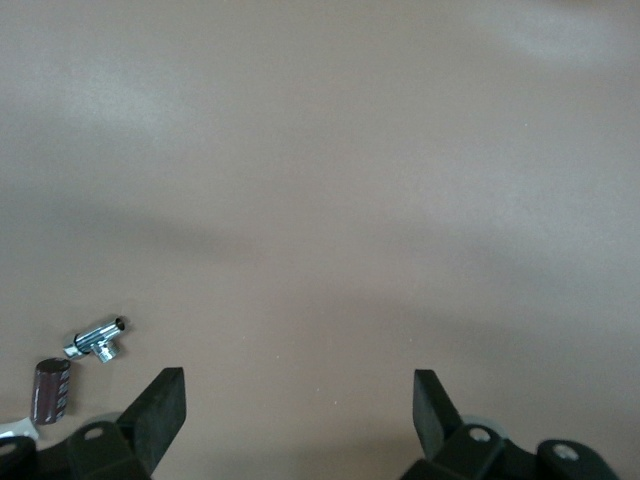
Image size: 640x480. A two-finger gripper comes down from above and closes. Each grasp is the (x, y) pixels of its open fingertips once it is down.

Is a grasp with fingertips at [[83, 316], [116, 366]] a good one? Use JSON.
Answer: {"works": true}

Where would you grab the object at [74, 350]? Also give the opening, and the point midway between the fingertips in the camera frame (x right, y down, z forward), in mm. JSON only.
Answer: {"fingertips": [[88, 318], [114, 365]], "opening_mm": 58, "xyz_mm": [-233, 103, 405]}

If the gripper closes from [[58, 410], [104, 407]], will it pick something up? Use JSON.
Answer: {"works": false, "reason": "finger_hits_object"}

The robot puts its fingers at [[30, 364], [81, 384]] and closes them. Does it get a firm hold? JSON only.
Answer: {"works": true}

